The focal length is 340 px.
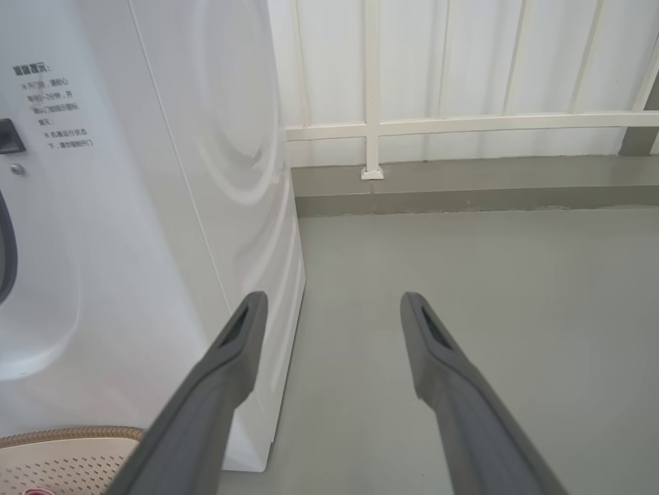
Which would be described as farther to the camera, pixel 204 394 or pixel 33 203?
pixel 33 203

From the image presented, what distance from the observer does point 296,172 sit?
1.23m

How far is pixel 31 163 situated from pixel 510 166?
4.092 ft

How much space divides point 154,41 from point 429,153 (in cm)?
113.6

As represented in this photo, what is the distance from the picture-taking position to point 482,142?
3.945 feet

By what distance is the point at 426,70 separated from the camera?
109.9 cm

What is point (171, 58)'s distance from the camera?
0.24 meters

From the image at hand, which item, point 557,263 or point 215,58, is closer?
point 215,58

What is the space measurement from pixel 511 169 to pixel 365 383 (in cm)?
92.0

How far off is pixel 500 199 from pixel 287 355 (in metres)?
0.81

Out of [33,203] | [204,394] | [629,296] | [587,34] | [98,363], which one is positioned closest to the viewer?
[204,394]

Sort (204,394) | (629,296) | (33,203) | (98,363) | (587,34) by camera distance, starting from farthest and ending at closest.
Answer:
(587,34), (629,296), (98,363), (33,203), (204,394)

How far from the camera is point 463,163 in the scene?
3.984 feet

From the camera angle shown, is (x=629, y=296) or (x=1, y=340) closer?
(x=1, y=340)

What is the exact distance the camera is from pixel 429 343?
0.283ft

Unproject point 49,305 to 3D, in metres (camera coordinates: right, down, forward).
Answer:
(-0.259, 0.053, 0.297)

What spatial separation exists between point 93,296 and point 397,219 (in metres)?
0.90

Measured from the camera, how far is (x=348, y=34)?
42.17 inches

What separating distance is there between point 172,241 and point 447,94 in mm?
1100

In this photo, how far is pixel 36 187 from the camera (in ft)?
0.76

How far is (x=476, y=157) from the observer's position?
1236mm

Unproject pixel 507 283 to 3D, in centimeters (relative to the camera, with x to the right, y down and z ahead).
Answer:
(40.0, 8.2, 76.4)

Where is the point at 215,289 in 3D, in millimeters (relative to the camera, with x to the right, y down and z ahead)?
(-104, 38, 302)
